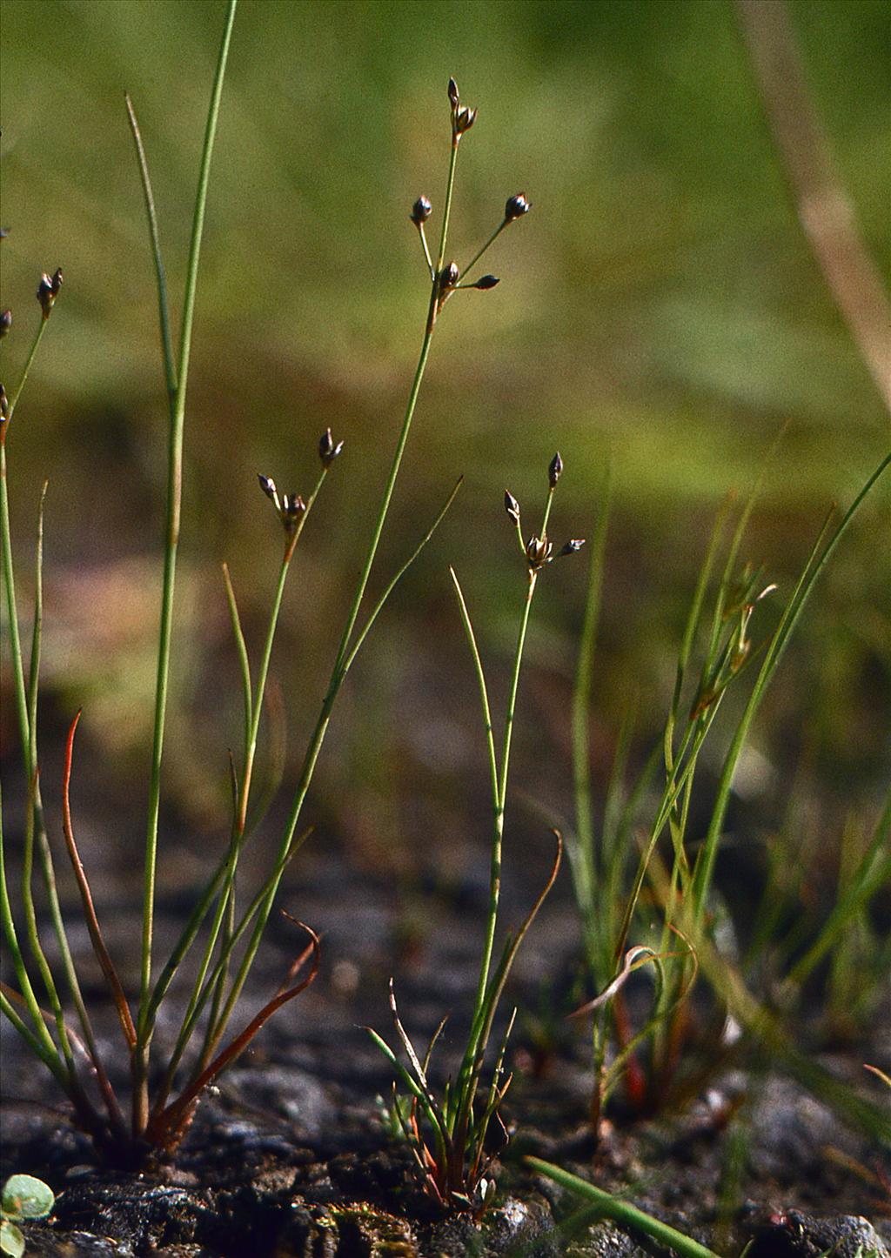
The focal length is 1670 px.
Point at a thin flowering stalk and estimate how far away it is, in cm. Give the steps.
Location: (358, 592)
Opposite edges: (227, 1020), (453, 109)
Span in pixels = √((453 - 227)² + (1020 - 109)²) = 939 px
True span ≈ 7.8 cm
Distance = focal length · true span / span in pixels = 1670 · 7.8 / 939 = 13.9 cm
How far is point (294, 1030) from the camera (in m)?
0.180
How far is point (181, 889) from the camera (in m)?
0.209
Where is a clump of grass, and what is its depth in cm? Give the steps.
Location: (465, 1106)
Opposite edges: (445, 1207), (552, 458)
Span in pixels = √((552 - 445)² + (1207 - 458)²) = 757 px
True span ≈ 6.5 cm
Distance = focal length · true span / span in pixels = 1670 · 6.5 / 757 = 14.3 cm
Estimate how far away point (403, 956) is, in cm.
19.7
